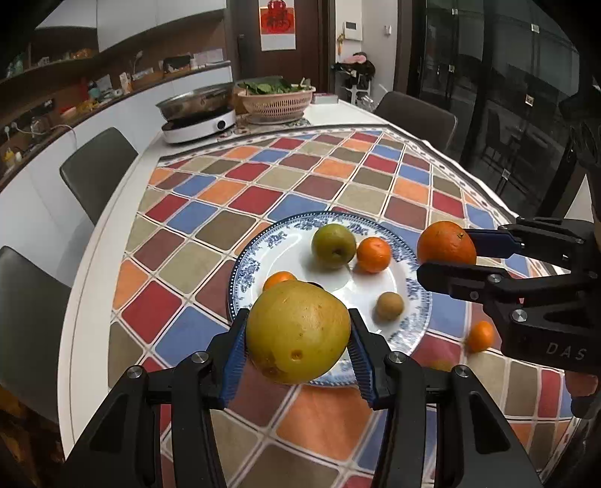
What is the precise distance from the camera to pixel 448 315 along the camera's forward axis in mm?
210

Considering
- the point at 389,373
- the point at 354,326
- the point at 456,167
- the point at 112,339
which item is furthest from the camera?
the point at 456,167

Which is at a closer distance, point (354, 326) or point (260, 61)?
point (354, 326)

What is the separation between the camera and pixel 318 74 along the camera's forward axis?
1763 millimetres

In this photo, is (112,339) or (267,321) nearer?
(267,321)

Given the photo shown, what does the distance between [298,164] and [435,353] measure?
0.39m

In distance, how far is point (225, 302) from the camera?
0.765ft

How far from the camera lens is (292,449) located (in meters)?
0.14

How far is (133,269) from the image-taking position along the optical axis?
0.27 metres

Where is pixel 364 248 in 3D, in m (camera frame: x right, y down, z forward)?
(0.070, -0.007, 0.235)

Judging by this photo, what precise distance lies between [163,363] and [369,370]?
208 millimetres

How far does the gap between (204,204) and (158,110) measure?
5.246 feet

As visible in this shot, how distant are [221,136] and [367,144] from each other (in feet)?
1.32

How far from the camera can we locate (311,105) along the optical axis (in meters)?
0.81

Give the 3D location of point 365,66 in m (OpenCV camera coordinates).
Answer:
(0.576, -1.625, 1.427)

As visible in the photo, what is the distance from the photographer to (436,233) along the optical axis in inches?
4.55

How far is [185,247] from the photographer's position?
289 mm
